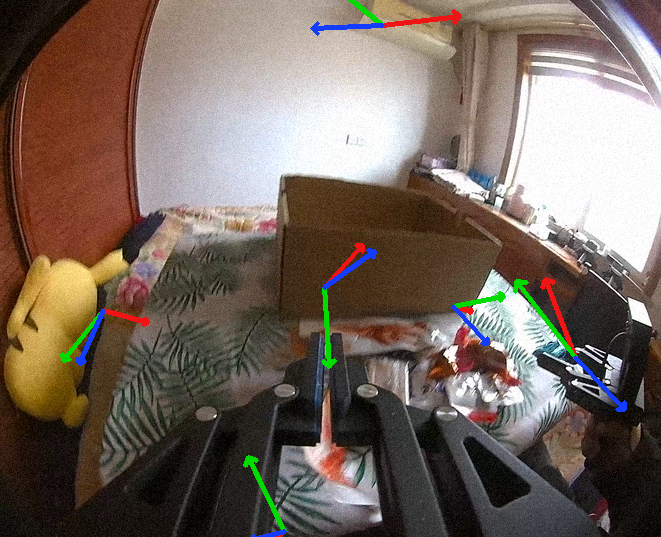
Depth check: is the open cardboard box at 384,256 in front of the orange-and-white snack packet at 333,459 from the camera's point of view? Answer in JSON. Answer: {"estimate": false}
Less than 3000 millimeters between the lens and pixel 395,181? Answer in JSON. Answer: {"estimate": true}
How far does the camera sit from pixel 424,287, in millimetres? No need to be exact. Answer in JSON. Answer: {"estimate_mm": 307}
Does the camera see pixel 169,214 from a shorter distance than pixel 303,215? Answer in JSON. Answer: {"estimate": false}
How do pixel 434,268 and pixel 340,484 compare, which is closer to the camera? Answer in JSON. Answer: {"estimate": "pixel 340,484"}
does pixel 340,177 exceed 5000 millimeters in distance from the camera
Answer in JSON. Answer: {"estimate": false}
